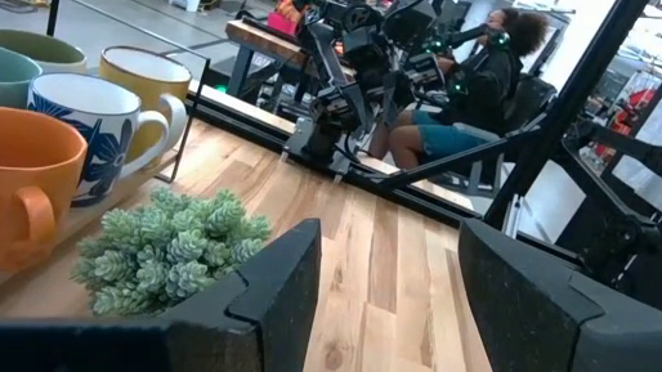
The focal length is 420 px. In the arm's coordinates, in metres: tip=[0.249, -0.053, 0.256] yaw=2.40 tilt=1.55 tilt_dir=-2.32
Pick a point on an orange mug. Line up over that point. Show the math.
Orange mug: at (1, 182)
Where the gripper would land: below the image
Offset right in the image ≈ -0.202 m
Offset up in the image ≈ 0.149 m
Image right, in the arm's axes = (cos(yaw), sin(yaw)) = (cos(2.40), sin(2.40)) = (-0.737, 0.675)
Image up, in the arm's axes = (-sin(yaw), cos(yaw)) = (-0.675, -0.737)
Move = offset right · image right + offset up · image up = -0.202 · (-0.737, 0.675) + 0.149 · (-0.675, -0.737) = (0.048, -0.246) m
Goal = tip + move = (0.249, -0.053) + (0.048, -0.246) = (0.297, -0.299) m
Length of the move = √(0.048² + (-0.246)²) = 0.251 m
Lined up before the move (within 0.02 m)? 0.251 ≥ 0.02, so no
